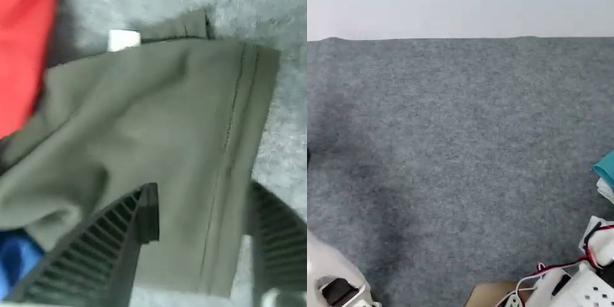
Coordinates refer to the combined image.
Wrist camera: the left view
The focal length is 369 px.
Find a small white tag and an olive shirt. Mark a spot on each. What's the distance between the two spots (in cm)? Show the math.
Small white tag: pixel (122, 39), depth ≈ 19.2 cm
Olive shirt: pixel (154, 122), depth ≈ 19.5 cm
Offset in the image plane ≈ 4.6 cm
Depth offset = 19.5 − 19.2 = 0.3 cm
Straight-line distance = √(offset in the image plane² + depth offset²) = √(4.6² + 0.3²) = 4.6 cm
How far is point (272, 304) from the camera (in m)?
0.074
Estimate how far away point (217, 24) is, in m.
0.197
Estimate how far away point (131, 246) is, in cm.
10.8
